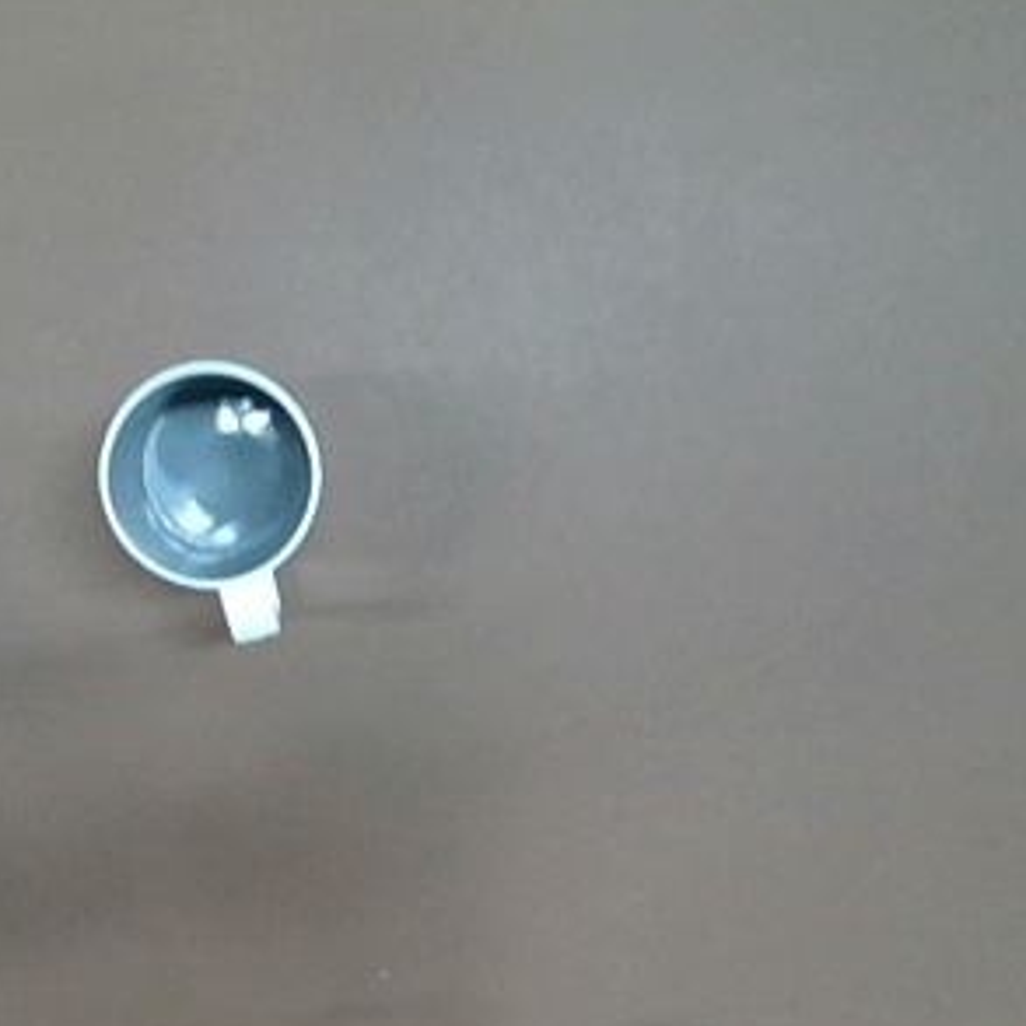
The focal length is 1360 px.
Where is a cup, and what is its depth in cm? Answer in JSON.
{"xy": [211, 463], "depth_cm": 57.1}
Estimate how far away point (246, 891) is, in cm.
63.0
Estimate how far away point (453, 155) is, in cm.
56.7
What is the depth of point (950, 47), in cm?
55.6
